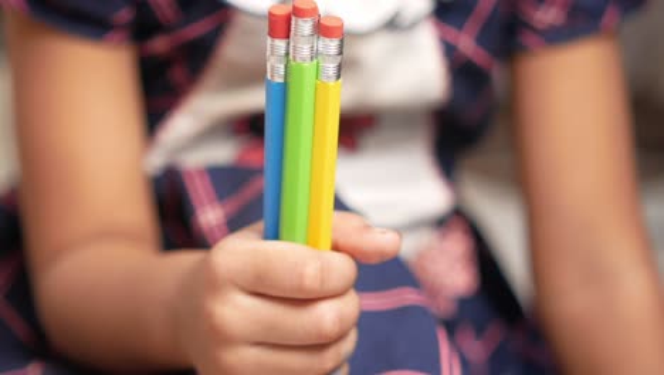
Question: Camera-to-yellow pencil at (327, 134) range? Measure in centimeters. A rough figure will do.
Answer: The yellow pencil at (327, 134) lies at roughly 43 centimeters from the camera.

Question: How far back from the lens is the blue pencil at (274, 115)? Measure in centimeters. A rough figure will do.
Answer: The blue pencil at (274, 115) appears at a camera distance of 43 centimeters.

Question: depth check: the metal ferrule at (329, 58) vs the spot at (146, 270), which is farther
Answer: Given the metal ferrule at (329, 58) and the spot at (146, 270), the farther one from the lens is the spot at (146, 270).

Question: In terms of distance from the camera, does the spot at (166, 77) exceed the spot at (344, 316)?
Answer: yes

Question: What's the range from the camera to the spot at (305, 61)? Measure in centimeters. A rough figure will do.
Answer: Measured from the camera, the spot at (305, 61) is 42 centimeters away.

